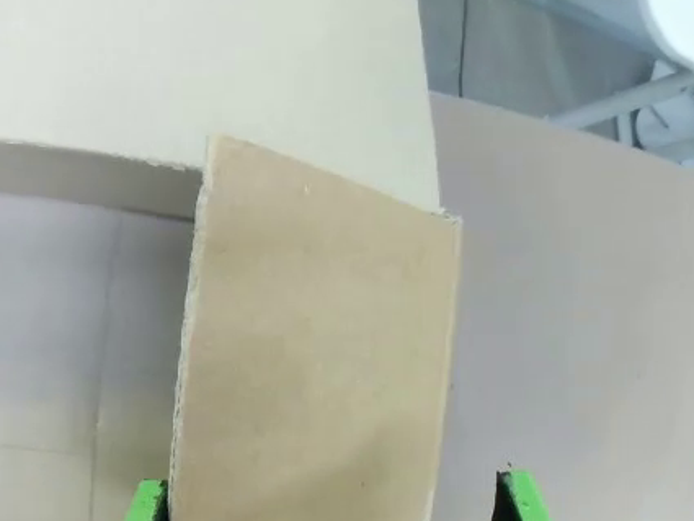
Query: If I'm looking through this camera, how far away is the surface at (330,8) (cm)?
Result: ~25 cm
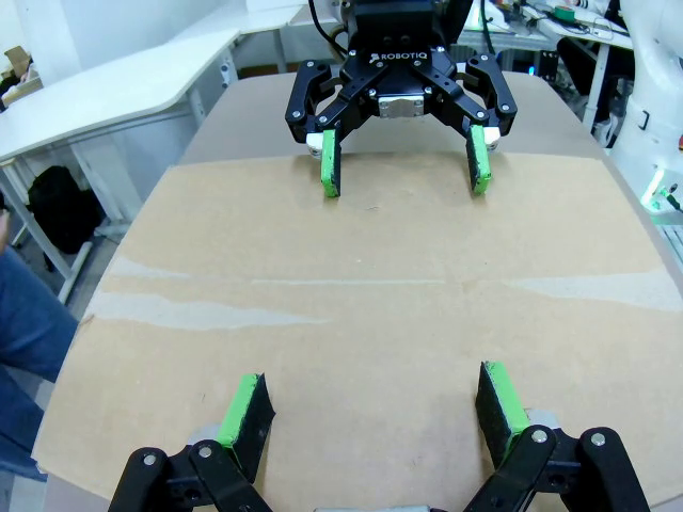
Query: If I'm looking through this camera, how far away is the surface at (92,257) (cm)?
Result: ~170 cm
